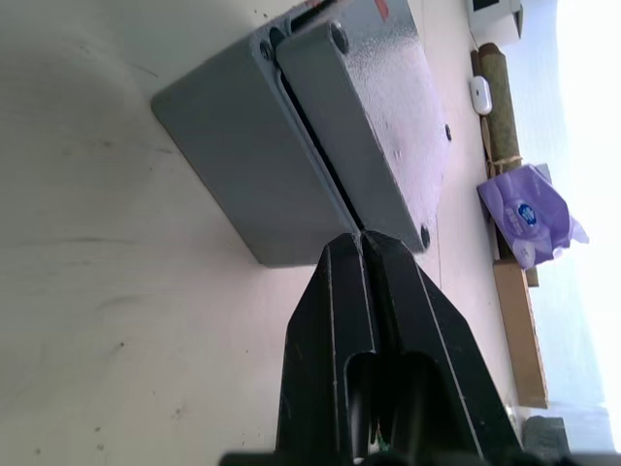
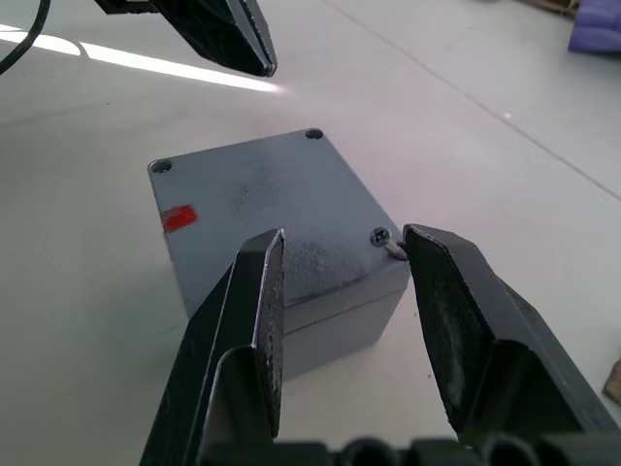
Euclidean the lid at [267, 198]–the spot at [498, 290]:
3.2 inches.
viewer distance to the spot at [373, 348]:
6.1 inches.
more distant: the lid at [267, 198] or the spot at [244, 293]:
The lid at [267, 198].
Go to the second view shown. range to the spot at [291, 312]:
4.2 inches.
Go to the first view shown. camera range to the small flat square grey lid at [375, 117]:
3.9 inches.
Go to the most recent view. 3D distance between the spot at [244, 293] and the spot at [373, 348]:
3.9 inches.
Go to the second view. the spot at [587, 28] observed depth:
14.3 inches.
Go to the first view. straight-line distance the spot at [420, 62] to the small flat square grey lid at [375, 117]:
2.9 inches.
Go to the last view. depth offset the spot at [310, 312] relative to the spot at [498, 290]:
1.7 inches.
